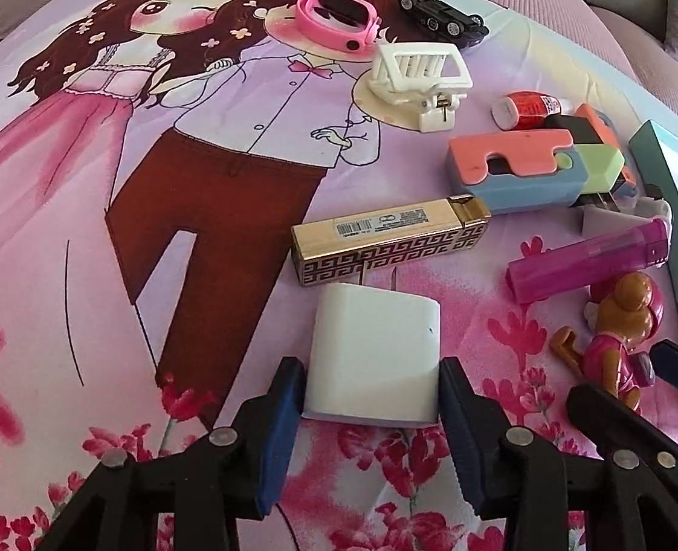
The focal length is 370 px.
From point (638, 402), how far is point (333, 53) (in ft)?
0.819

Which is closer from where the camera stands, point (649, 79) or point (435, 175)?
point (435, 175)

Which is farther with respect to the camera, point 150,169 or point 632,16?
point 632,16

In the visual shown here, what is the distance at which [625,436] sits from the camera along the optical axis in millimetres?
85

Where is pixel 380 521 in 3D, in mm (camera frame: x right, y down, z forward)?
(12, 81, 102)

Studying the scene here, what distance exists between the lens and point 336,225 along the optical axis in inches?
5.09

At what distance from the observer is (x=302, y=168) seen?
157 millimetres

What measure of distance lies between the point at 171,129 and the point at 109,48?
11.2 centimetres

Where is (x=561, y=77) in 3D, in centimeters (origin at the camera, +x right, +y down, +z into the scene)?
(18.6, -16.9, 24.1)

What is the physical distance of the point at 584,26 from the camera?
0.366 metres

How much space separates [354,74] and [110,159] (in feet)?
0.467

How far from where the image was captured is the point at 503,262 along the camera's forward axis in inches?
6.04

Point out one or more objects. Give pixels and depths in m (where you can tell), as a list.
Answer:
- white block (373,353): 0.107 m
- pink quilt (35,280)

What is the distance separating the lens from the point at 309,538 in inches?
3.81

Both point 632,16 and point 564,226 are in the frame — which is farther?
point 632,16

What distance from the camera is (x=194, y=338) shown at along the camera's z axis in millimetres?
120

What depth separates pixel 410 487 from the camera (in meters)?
0.109

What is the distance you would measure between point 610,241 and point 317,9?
24.1 cm
